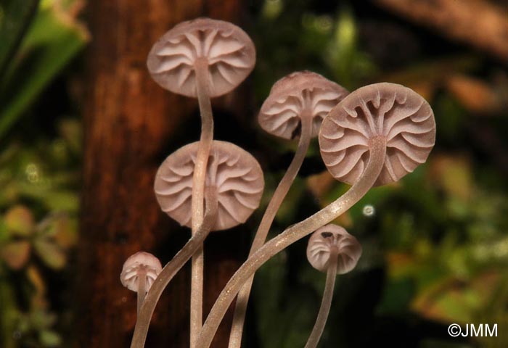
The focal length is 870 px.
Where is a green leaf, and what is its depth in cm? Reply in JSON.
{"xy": [50, 253], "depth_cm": 8.0}
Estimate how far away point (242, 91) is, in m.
0.080
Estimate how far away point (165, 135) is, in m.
0.075
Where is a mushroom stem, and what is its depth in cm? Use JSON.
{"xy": [141, 288], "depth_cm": 6.2}
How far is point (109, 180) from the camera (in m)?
0.074
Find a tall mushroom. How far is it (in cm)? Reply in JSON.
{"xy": [205, 79], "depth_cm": 6.5}
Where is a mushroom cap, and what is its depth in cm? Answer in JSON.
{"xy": [374, 122], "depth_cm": 6.1}
